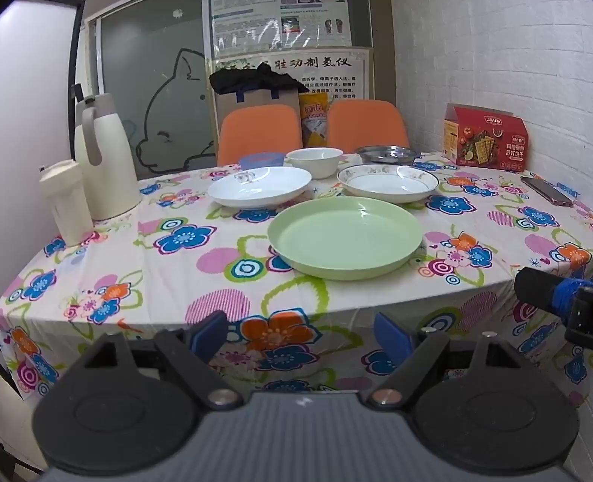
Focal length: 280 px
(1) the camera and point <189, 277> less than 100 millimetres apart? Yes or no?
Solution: no
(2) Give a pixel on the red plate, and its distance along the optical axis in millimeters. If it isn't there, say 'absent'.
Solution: absent
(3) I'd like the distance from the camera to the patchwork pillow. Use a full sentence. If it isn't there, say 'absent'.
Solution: absent
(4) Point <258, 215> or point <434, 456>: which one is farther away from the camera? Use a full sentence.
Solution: In this photo, of point <258, 215> and point <434, 456>, the more distant one is point <258, 215>.
